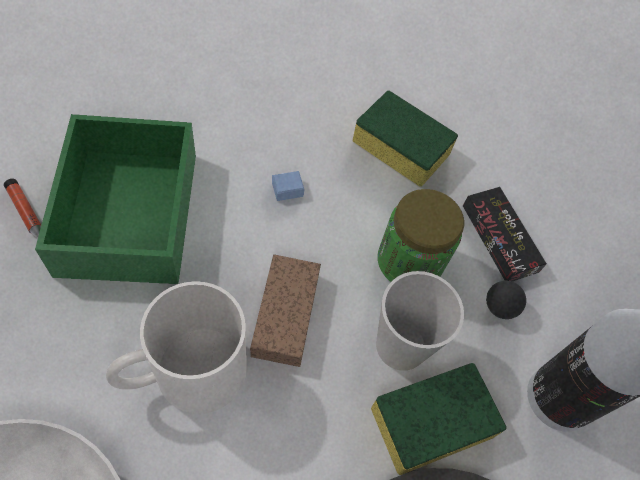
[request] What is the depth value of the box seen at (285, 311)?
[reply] 0.619 metres
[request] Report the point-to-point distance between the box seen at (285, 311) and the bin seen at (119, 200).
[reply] 0.228 metres
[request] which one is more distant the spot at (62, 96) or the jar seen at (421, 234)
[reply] The spot at (62, 96)
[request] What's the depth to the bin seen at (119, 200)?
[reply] 0.692 metres
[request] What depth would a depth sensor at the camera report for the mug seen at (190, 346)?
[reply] 0.618 metres
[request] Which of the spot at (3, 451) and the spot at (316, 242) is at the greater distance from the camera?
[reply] The spot at (316, 242)
